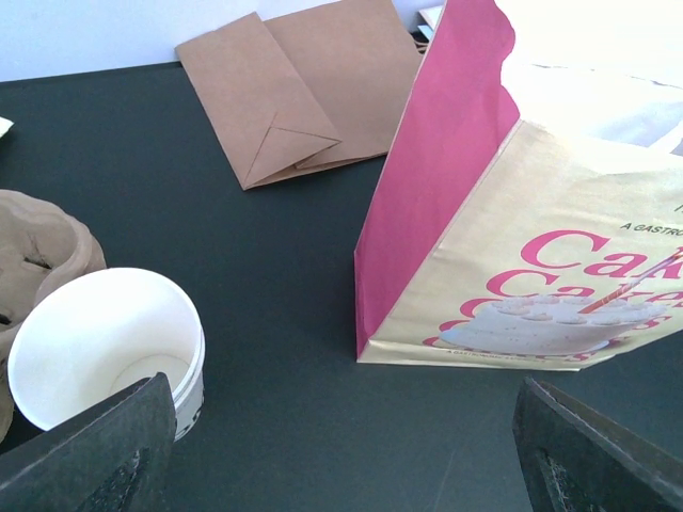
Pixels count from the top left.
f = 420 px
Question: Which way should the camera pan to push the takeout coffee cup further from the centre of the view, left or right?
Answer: right

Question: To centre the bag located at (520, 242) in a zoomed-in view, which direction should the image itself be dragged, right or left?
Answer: left

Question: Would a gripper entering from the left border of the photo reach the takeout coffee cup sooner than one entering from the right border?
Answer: yes

